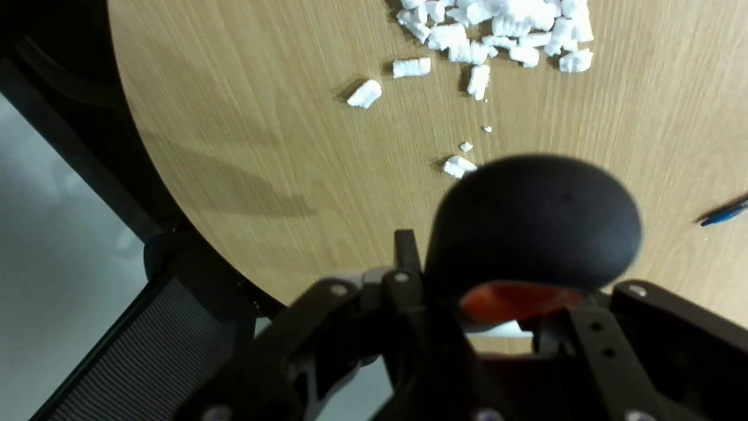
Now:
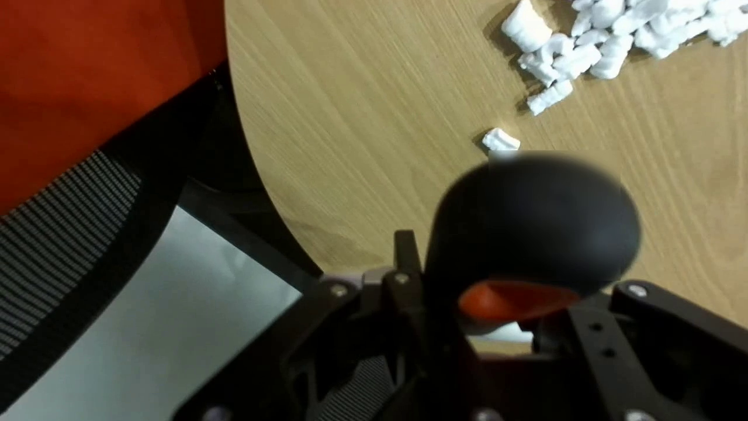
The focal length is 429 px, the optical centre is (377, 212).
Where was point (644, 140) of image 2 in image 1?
[478, 125]
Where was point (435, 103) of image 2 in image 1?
[315, 28]
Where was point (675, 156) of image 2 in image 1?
[498, 148]
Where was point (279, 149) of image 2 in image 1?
[145, 23]
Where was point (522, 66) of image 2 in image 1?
[400, 22]
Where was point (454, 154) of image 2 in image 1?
[323, 87]
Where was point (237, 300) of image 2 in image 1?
[56, 226]
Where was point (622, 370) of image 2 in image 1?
on the gripper
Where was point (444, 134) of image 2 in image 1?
[318, 63]
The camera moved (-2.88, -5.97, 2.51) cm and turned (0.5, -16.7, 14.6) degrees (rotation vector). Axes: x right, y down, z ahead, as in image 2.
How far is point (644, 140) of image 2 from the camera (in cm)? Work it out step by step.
Match in image 1: (478, 125)
Lens distortion: small
Without the rotation = (478, 125) rotated by (-0.5, 16.7, -14.6) degrees = (593, 77)
Shift in y = 77 − 140 = -63 px
Pixels from centre = 77 − 212 = -135 px
Depth = (focal length × move down − pixels from centre × move ahead) / shift = (429 × (-5.97) − (-135) × 2.51) / (-63) = (-2561.13 − (-338.85)) / (-63) = -2222.28 / (-63) = 35.3 cm
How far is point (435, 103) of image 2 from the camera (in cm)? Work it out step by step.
Match in image 1: (315, 28)
Lens distortion: small
Without the rotation = (315, 28) rotated by (-0.5, 16.7, -14.6) degrees = (396, 40)
Shift in y = 40 − 103 = -63 px
Pixels from centre = 40 − 212 = -172 px
Depth = (focal length × move down − pixels from centre × move ahead) / shift = (429 × (-5.97) − (-172) × 2.51) / (-63) = (-2561.13 − (-431.72)) / (-63) = -2129.41 / (-63) = 33.8 cm
